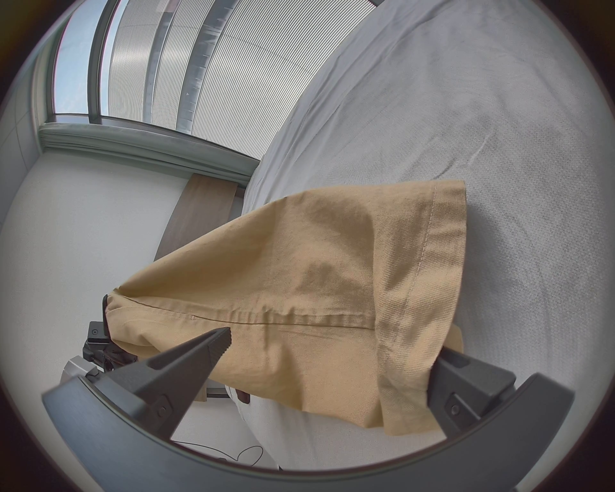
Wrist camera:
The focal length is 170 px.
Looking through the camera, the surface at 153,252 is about 31.6 inches away.
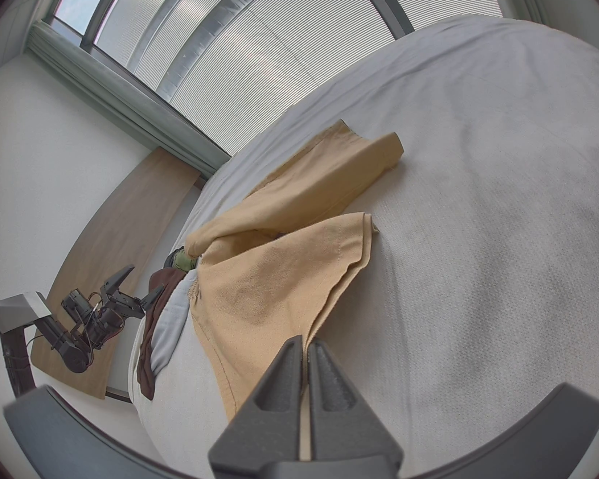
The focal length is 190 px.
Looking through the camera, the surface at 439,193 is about 5.7 inches away.
